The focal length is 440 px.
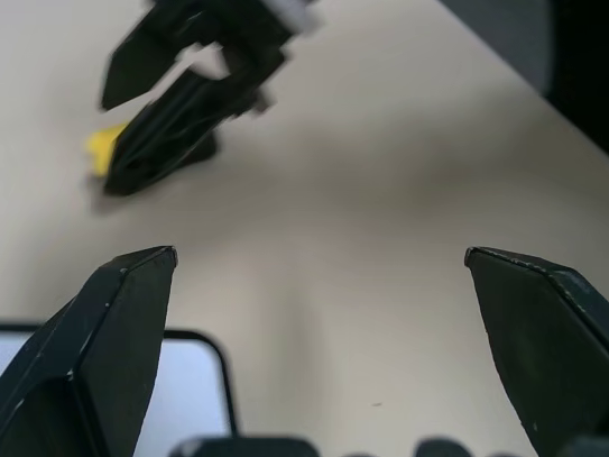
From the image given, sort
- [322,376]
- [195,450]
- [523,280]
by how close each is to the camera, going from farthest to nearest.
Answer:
[322,376] > [523,280] > [195,450]

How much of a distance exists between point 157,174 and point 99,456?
0.526 ft

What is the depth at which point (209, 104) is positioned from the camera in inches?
7.45

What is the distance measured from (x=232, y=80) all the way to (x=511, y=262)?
14.1 centimetres

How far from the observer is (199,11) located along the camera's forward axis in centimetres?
19.3

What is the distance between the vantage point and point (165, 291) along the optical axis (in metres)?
0.096

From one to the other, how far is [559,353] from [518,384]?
18 mm

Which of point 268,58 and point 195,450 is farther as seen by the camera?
point 268,58

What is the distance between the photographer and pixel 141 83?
0.657ft

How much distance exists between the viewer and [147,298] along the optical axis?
0.082 meters

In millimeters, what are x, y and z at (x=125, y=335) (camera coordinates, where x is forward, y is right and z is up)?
(70, -29, -17)

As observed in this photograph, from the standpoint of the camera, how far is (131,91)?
20.3 centimetres

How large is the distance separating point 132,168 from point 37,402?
163 millimetres

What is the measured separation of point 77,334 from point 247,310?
5.05 inches

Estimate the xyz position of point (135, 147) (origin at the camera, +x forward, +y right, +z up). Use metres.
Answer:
(0.196, -0.076, 0.037)

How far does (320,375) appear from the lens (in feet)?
0.557

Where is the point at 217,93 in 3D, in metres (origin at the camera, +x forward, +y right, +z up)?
(0.188, -0.038, 0.058)

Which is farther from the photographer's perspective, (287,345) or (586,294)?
(287,345)

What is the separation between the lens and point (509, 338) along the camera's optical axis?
0.284 feet

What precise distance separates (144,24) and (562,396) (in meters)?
0.191

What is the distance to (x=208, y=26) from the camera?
0.652 feet

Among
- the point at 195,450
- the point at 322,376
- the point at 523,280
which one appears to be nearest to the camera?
the point at 195,450

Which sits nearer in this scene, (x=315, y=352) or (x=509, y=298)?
(x=509, y=298)
